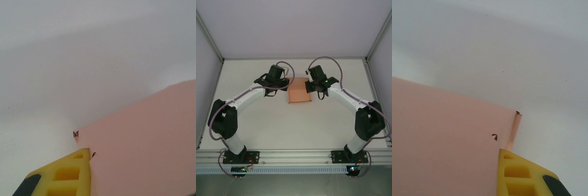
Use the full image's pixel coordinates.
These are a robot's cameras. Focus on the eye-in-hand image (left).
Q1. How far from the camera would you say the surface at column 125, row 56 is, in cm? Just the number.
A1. 30.2

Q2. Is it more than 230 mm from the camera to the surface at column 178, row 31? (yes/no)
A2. yes

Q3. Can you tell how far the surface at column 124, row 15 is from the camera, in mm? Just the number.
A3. 328

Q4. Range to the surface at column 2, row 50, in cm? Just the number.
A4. 24.8

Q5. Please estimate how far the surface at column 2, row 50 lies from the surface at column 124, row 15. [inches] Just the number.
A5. 9.5

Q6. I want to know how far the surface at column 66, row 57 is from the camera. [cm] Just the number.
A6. 27.2

